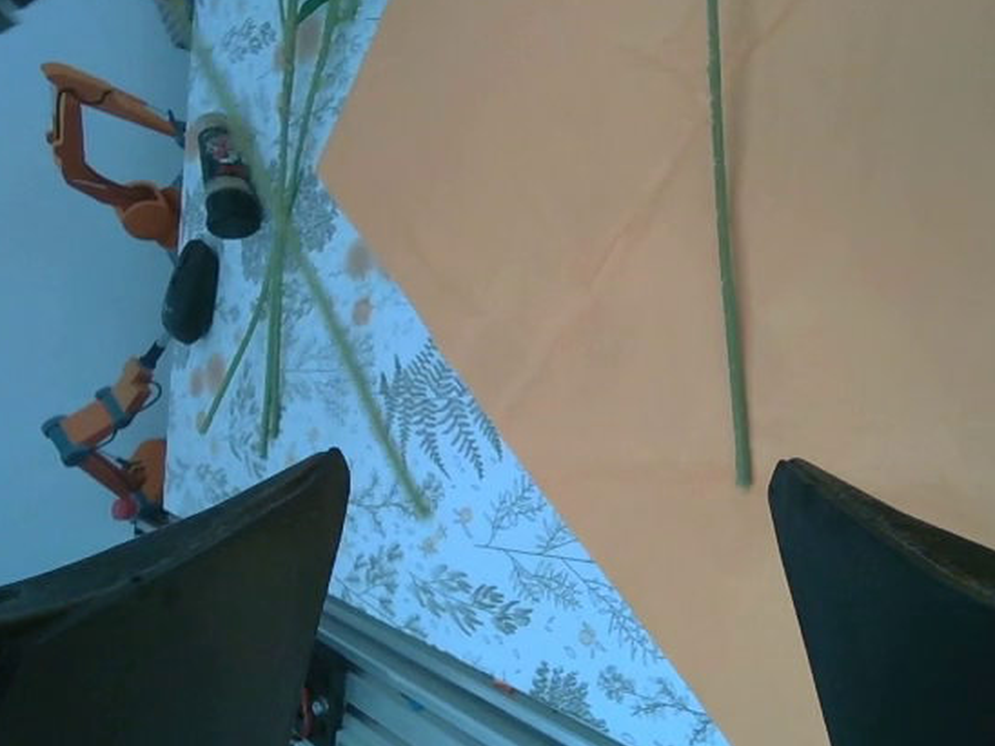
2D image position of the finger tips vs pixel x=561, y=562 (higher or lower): Higher.
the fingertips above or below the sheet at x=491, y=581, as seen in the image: Above.
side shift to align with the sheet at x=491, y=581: 4.2 cm to the left.
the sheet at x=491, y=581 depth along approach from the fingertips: 9.7 cm.
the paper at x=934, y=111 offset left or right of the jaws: 14.1 cm to the right.
